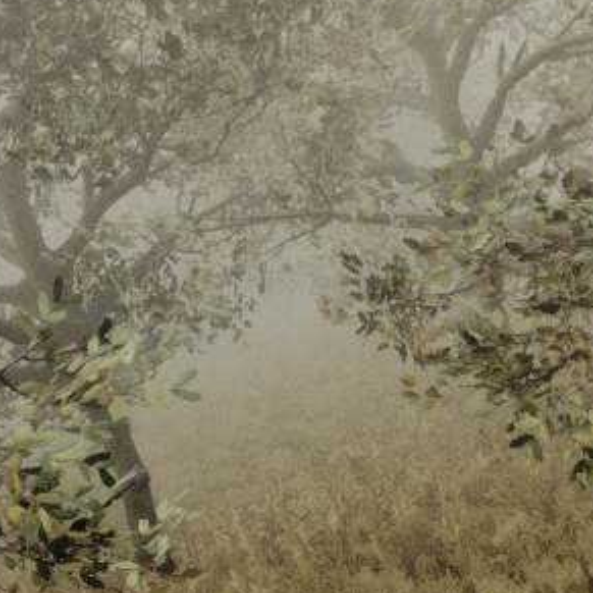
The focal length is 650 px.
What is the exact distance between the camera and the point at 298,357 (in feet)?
77.0

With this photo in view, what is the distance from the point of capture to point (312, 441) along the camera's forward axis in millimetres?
11643

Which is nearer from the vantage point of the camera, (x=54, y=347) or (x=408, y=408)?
(x=54, y=347)

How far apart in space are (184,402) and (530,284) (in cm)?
1771

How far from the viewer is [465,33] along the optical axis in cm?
845

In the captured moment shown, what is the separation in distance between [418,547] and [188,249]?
5.01m

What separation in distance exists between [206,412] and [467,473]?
1095 centimetres

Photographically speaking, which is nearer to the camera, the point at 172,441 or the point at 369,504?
the point at 369,504

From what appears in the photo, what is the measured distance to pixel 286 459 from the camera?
10543 millimetres

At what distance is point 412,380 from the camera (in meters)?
5.94

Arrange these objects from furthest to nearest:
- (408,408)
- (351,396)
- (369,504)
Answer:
(351,396) > (408,408) > (369,504)

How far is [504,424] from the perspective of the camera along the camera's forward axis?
867cm

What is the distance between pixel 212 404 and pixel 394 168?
11.1m

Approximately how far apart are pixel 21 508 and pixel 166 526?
16.3ft

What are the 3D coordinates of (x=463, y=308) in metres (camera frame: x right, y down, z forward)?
(1.56, 0.14, 6.24)

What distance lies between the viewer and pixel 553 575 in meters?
5.46

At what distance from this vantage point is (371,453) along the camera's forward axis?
374 inches

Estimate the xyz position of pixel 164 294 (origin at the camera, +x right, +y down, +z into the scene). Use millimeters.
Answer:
(-1915, -2, 9255)

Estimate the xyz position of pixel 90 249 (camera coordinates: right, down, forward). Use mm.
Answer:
(-2589, -562, 8067)

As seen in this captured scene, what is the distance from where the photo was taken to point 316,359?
2138 centimetres

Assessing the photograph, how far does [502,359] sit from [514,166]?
158 inches

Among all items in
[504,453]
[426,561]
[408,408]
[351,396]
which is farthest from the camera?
[351,396]
